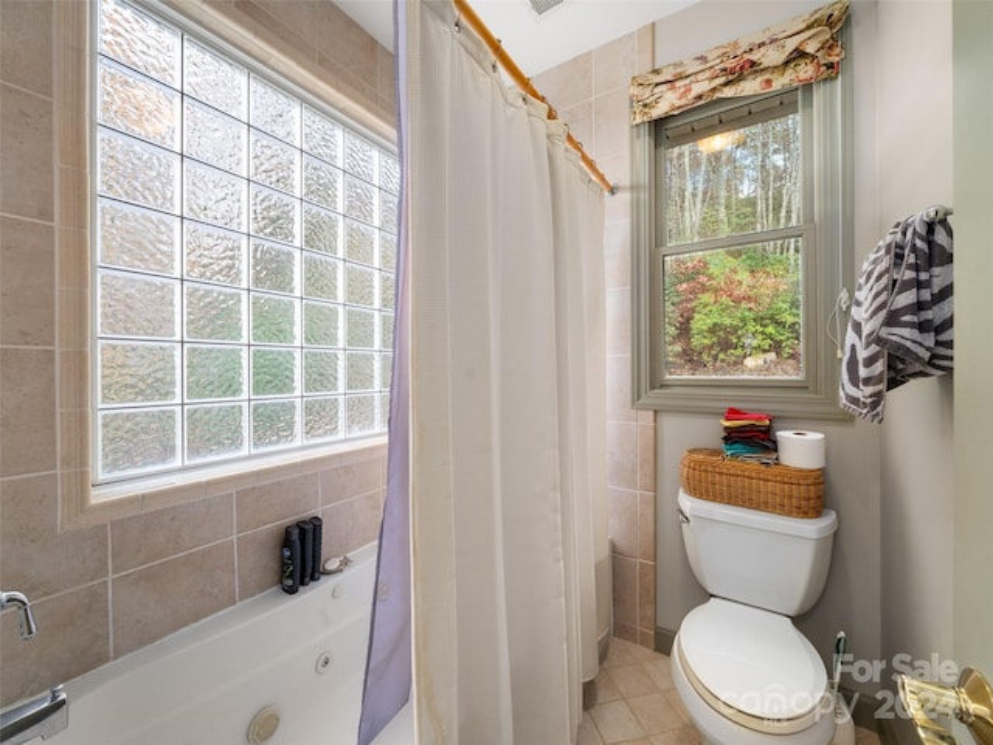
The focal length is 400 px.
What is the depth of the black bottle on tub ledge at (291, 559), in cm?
132.5
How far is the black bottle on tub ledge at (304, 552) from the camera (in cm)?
135.6
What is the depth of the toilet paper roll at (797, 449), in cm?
132.4
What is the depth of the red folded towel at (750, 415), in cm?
149.0
